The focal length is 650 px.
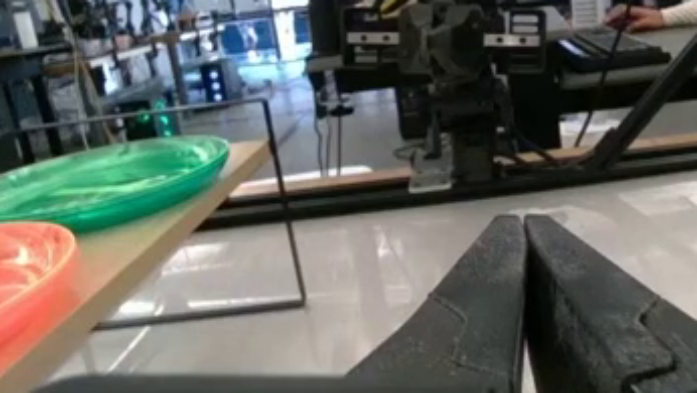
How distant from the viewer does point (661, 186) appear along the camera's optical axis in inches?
26.02

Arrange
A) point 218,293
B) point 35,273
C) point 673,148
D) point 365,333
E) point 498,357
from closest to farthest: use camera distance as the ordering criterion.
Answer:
point 498,357
point 35,273
point 365,333
point 218,293
point 673,148

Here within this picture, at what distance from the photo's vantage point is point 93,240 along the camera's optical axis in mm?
356

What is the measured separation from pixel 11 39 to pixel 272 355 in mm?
3932

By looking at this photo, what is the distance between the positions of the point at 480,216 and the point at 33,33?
3.75 meters

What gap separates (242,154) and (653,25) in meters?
1.19

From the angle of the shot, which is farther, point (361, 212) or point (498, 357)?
point (361, 212)

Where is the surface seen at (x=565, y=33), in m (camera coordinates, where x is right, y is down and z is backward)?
(0.356, -0.268, -1.018)

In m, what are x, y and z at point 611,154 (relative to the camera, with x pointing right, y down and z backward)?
(0.299, -0.047, -0.705)

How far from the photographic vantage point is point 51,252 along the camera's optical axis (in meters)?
0.31

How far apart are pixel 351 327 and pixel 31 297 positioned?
0.939ft

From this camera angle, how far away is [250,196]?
2.754 feet

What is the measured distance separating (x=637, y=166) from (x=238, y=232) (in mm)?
459

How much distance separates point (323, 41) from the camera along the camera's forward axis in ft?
3.77

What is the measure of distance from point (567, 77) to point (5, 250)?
0.87 meters

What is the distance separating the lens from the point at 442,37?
1.733 ft

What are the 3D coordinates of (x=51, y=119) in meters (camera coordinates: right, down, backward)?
(-1.591, -0.429, -3.840)

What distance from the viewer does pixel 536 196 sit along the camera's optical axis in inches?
27.76

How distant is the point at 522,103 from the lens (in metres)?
1.01

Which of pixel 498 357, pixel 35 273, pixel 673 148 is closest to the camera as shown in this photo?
pixel 498 357

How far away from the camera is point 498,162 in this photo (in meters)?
0.75

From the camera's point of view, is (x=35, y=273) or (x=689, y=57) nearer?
(x=35, y=273)

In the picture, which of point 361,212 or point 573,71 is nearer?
point 361,212
